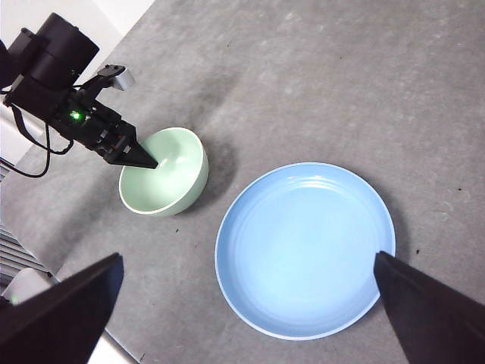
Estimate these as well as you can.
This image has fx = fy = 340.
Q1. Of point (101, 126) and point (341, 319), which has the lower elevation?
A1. point (341, 319)

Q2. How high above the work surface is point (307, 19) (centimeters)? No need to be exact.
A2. about 0 centimeters

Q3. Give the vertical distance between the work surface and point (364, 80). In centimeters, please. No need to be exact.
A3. about 0 centimeters

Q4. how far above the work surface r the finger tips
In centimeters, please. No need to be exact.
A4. about 26 centimeters

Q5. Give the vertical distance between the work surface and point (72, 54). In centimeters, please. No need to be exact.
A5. about 21 centimeters

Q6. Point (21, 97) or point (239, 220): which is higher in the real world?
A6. point (21, 97)

